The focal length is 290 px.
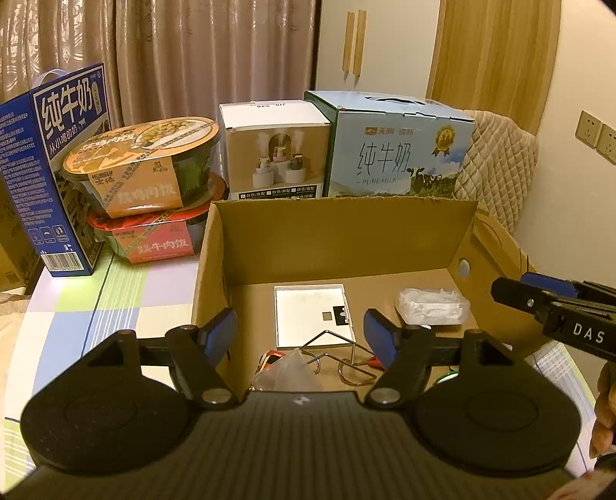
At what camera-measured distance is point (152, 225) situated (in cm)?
31.4

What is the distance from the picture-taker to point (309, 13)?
0.93 meters

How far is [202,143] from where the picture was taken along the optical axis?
0.28 metres

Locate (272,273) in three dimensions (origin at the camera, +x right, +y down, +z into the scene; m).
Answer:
(-0.036, 0.036, 0.352)

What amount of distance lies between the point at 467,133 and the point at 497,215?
1.366 feet

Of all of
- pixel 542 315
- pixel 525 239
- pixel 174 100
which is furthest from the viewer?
pixel 174 100

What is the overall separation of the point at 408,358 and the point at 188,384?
0.06 meters

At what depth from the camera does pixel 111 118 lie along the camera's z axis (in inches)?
38.93

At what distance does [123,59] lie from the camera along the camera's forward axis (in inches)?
31.68

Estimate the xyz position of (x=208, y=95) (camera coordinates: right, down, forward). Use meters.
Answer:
(-0.405, -0.650, 1.094)

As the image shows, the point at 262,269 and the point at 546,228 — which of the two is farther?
the point at 546,228

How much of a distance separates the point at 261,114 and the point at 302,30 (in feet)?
3.33

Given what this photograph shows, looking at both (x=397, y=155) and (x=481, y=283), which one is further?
(x=397, y=155)

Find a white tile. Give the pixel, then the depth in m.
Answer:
(314, 315), 0.331 m

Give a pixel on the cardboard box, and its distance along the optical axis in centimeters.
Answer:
(339, 239), 33.0 centimeters

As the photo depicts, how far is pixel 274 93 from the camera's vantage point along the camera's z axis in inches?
47.03

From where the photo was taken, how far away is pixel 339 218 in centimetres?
31.0

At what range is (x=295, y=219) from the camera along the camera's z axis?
30.2 cm
